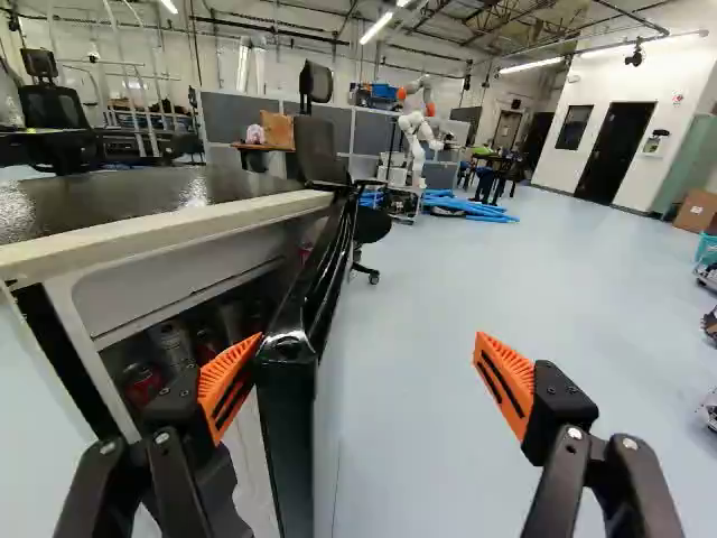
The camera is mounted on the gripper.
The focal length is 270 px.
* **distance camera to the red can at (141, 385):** 45.8cm
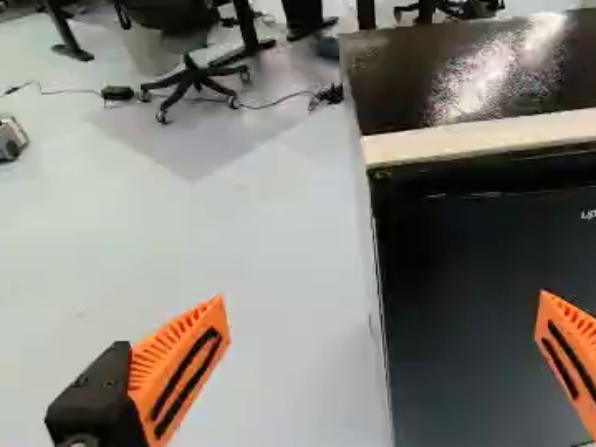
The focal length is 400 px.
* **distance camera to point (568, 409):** 62.6cm
